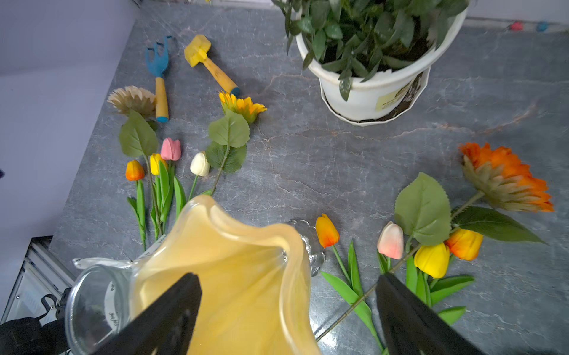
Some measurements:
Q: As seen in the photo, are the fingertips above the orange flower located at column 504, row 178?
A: No.
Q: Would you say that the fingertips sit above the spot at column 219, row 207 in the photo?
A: No.
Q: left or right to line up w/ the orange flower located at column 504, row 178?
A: I'm going with right.
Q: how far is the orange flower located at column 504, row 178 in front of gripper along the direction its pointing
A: Looks like 5.3 in.
